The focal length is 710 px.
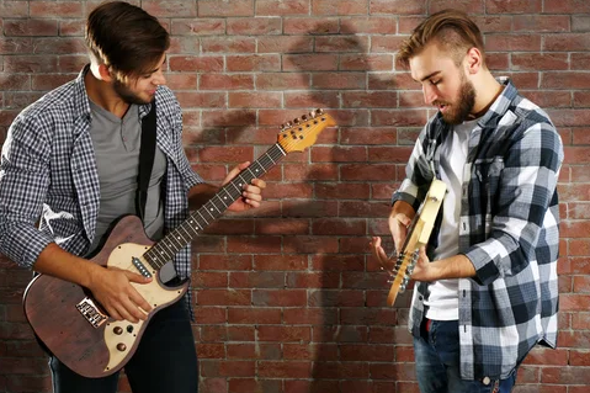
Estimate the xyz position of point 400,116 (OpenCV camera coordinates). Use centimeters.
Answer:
(50, -38, 335)

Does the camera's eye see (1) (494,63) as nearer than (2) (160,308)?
No

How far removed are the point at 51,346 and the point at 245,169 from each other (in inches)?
36.2

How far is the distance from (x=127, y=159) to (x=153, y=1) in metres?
1.15

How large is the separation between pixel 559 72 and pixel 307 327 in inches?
66.1

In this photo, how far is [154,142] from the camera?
2.55 meters

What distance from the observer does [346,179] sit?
339 centimetres

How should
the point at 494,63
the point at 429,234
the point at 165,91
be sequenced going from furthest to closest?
1. the point at 494,63
2. the point at 165,91
3. the point at 429,234

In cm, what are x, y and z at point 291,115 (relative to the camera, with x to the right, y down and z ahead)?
(-2, -38, 336)

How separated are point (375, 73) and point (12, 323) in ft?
7.07

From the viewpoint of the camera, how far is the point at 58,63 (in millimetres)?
3403

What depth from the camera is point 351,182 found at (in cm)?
339

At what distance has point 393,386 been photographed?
3.46 metres

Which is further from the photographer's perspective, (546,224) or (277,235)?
(277,235)

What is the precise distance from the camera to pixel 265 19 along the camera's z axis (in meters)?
3.33

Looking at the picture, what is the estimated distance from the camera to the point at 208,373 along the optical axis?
3518 millimetres

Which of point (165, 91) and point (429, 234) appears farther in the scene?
point (165, 91)

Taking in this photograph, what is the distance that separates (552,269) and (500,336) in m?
0.29

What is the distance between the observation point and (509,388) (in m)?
2.30

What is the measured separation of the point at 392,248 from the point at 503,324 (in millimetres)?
1277

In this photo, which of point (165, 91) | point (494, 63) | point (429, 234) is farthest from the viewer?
point (494, 63)

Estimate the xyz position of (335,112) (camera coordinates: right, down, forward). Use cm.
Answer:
(19, -40, 336)

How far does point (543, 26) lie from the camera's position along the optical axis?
3250mm
